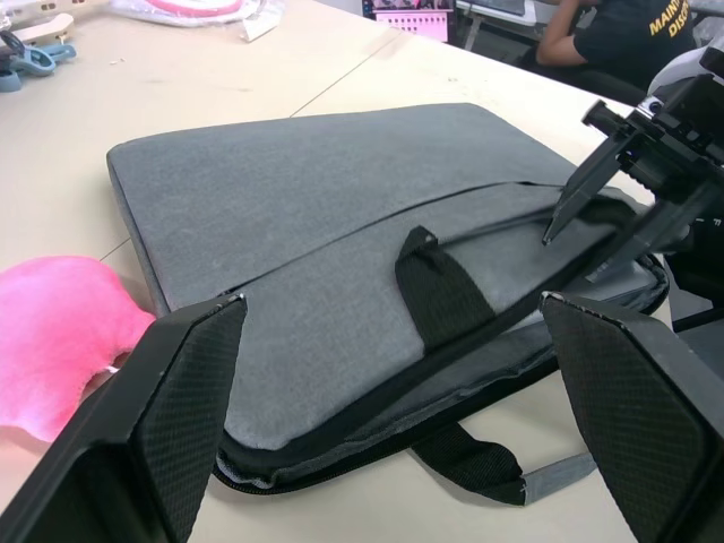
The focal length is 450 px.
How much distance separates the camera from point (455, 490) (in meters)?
0.210

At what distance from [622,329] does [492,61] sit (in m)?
0.689

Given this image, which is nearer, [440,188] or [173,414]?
[173,414]

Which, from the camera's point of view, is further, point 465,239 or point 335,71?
point 335,71

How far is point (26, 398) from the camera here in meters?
0.187

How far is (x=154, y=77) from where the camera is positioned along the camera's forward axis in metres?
0.484

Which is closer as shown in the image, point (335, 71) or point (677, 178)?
point (677, 178)

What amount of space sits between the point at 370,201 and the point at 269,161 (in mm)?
75

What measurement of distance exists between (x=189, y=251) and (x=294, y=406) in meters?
0.102

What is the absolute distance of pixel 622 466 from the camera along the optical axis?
0.240 ft

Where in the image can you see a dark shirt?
(615, 45)

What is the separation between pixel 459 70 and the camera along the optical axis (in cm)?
62.0

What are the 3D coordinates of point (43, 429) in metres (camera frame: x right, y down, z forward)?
(-0.135, 0.067, 0.188)

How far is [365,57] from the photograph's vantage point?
1.999 ft

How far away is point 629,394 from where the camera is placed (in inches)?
2.81

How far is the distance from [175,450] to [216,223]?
7.53 inches

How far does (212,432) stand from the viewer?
79 millimetres

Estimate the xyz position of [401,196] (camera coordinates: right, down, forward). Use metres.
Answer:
(0.025, -0.046, 0.271)
